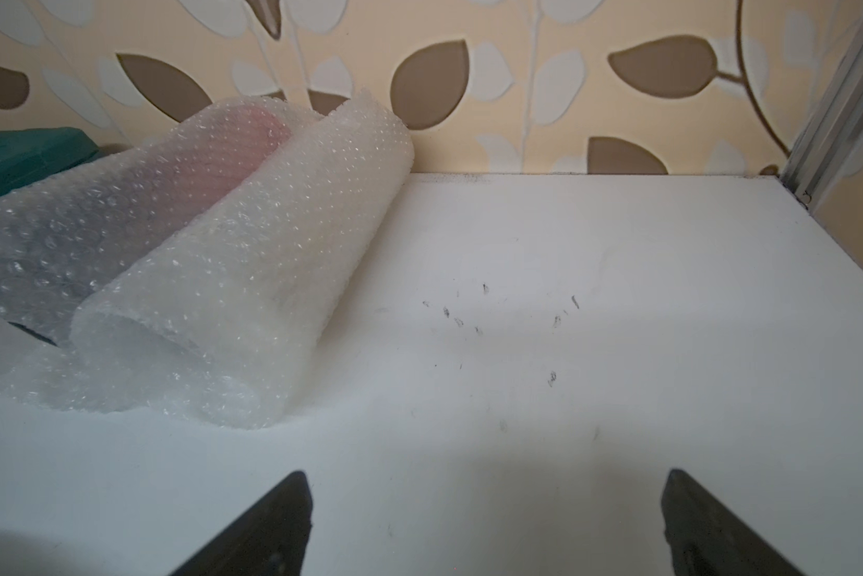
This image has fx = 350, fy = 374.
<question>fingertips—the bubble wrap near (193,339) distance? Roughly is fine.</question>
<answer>16 centimetres.</answer>
